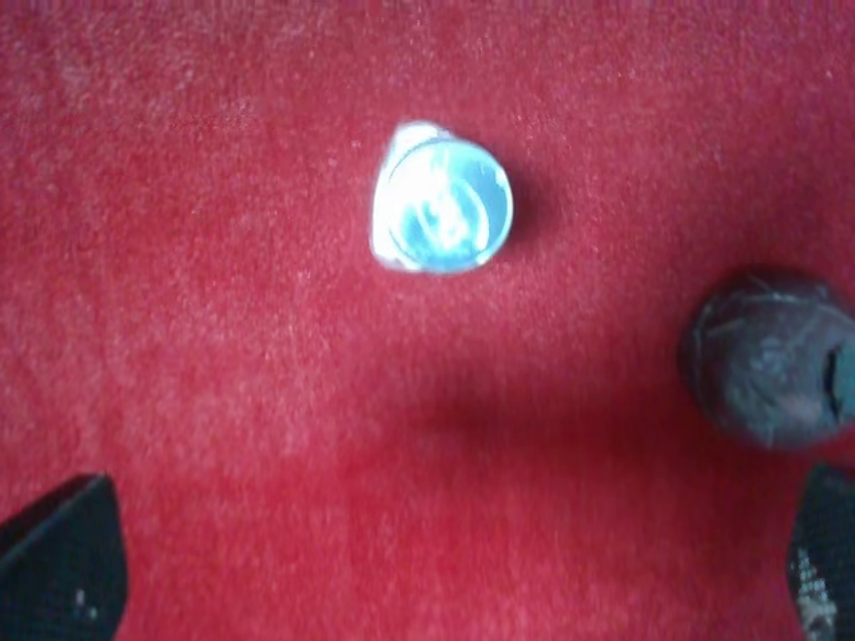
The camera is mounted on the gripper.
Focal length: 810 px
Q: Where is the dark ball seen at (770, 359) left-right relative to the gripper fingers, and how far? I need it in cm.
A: 10 cm to the right.
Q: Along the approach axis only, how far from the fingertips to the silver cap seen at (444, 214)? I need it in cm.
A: Roughly 8 cm.
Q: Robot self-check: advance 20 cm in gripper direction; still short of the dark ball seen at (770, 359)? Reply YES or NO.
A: NO.
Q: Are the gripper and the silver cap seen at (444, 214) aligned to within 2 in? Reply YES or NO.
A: YES.
